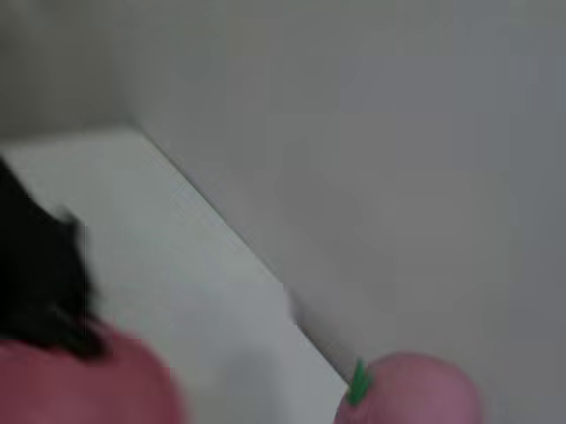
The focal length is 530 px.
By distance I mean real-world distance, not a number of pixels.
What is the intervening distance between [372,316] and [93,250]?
0.30m

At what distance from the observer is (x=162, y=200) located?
0.67m

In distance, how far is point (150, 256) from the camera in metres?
0.59

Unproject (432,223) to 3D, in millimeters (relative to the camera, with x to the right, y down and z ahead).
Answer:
(113, 8, 426)

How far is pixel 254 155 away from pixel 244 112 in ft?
0.15

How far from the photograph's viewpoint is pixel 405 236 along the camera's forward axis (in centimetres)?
45.2

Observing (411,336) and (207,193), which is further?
(207,193)

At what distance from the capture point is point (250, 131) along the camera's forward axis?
22.52 inches

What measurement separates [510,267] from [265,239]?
30.3cm

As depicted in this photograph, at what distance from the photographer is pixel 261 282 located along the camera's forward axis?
0.61 meters

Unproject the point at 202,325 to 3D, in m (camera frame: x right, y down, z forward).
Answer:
(-0.086, 0.111, 0.530)

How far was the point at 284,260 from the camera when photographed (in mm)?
605

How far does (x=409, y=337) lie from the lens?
48.4 centimetres

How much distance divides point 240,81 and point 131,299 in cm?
24.8

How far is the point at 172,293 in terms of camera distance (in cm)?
55.3
